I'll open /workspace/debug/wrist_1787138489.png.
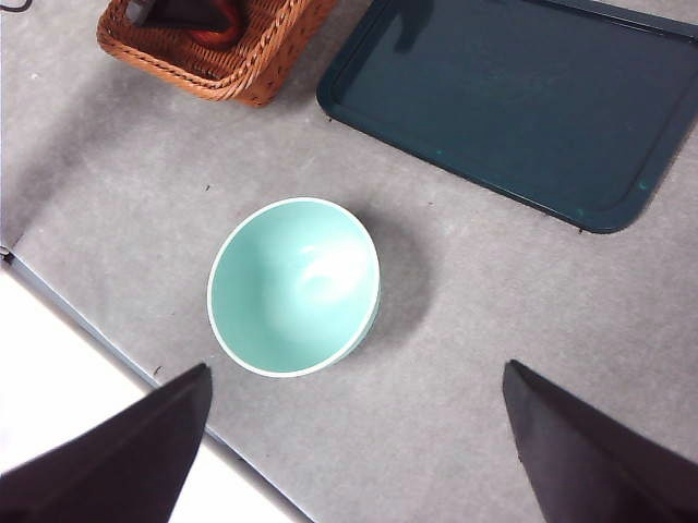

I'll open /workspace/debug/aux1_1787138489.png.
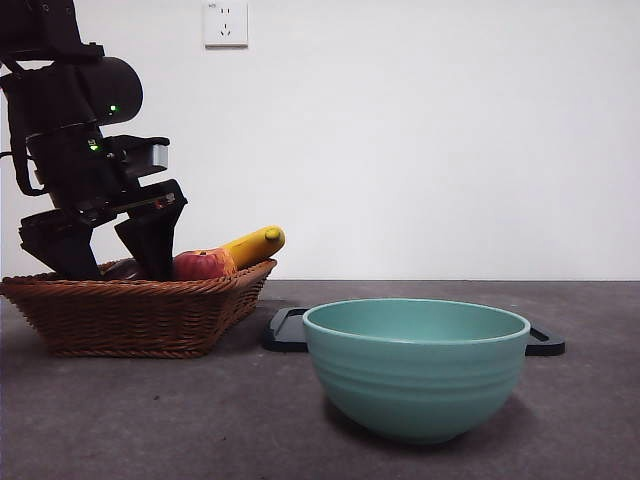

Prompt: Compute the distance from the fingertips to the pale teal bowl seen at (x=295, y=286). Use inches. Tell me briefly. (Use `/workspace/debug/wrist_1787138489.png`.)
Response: I estimate 10.1 inches.

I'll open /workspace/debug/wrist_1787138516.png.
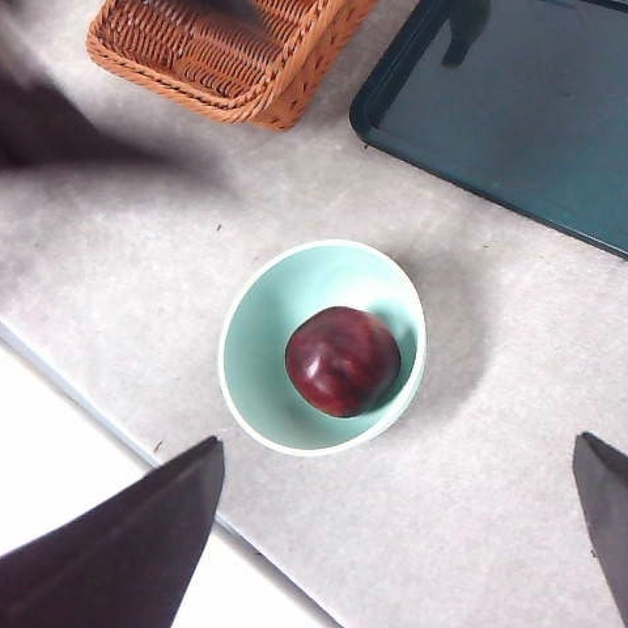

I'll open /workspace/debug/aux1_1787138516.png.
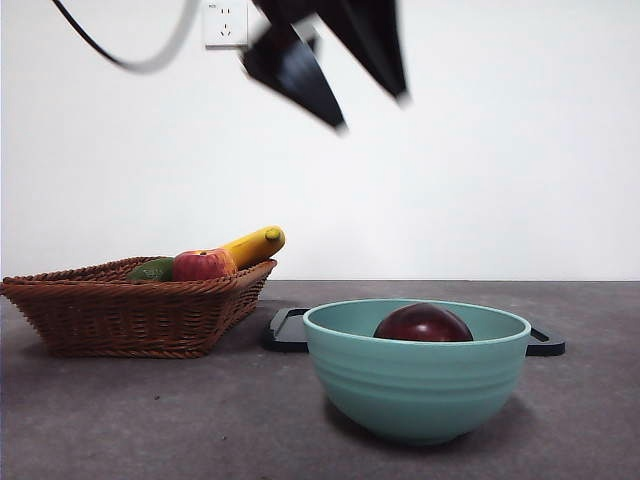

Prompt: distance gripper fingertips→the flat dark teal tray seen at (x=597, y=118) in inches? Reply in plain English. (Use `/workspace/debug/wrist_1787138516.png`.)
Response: About 12.2 inches from the flat dark teal tray seen at (x=597, y=118).

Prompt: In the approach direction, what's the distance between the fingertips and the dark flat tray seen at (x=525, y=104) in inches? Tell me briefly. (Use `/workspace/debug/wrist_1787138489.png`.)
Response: Looks like 10.8 inches.

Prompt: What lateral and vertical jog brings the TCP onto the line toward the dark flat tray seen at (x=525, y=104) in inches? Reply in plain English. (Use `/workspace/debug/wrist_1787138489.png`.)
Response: 4.8 inches to the right and 1.9 inches up in the end effector's frame.

